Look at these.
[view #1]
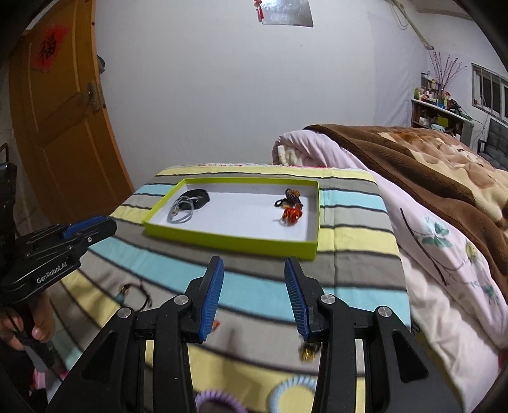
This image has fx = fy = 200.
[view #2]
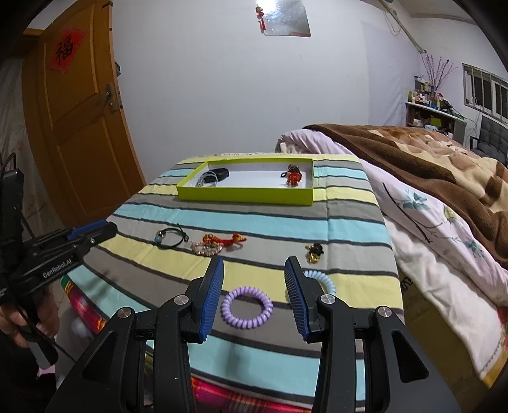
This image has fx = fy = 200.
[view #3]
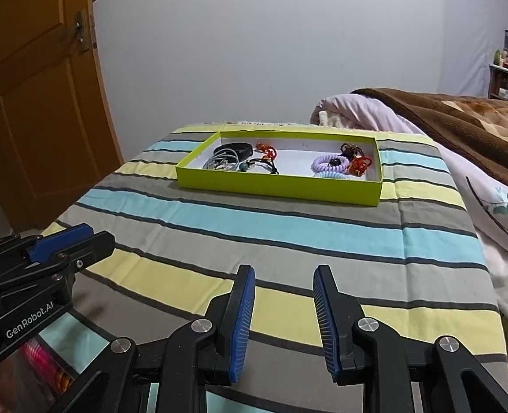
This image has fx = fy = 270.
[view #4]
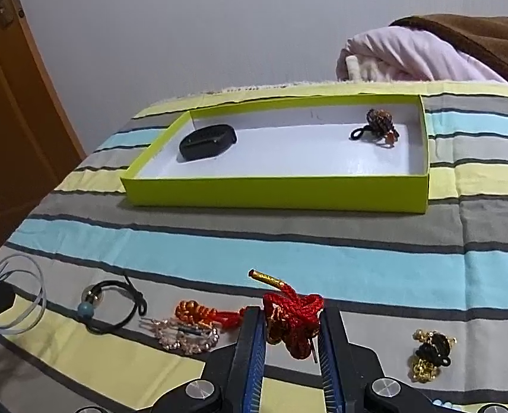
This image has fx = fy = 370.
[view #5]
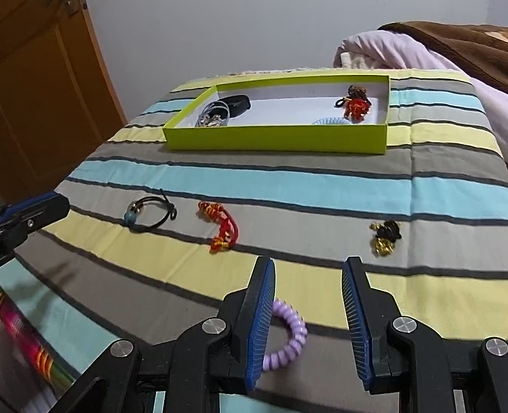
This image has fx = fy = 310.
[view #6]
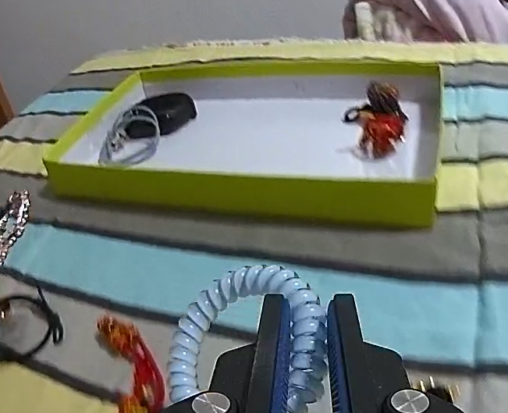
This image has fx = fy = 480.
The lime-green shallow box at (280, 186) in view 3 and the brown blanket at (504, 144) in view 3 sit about 61.1 cm from each other.
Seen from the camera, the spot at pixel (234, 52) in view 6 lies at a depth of 50.7 cm.
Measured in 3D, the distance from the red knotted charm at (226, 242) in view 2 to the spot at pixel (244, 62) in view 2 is 139.3 cm.
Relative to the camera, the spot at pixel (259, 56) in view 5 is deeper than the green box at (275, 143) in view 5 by 99.9 cm.
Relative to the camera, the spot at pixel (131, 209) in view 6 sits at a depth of 32.3 cm.
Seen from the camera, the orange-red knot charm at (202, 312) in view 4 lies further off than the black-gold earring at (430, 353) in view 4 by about 6.2 cm.
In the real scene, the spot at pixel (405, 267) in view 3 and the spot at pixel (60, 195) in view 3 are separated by 149.0 cm, point to point.
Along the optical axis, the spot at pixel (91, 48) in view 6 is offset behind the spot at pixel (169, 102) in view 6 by 93.3 cm.
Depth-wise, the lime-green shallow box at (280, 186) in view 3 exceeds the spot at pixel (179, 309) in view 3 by 11.2 cm.
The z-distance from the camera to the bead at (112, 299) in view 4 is 26.5 cm.
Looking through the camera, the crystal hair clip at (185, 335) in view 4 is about 22.2 cm away.
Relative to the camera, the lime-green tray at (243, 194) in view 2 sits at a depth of 35.2 cm.
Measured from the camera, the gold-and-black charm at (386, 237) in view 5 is 20.5 cm away.
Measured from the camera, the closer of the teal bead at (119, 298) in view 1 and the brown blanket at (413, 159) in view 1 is the teal bead.
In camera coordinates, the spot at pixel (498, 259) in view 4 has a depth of 19.4 cm.
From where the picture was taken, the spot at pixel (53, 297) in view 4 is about 28.6 cm away.
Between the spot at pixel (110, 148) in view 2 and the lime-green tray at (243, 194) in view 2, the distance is 108.1 cm.
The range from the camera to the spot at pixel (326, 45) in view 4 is 132.6 cm.
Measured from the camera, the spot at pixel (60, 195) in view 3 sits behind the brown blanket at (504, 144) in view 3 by 70.9 cm.
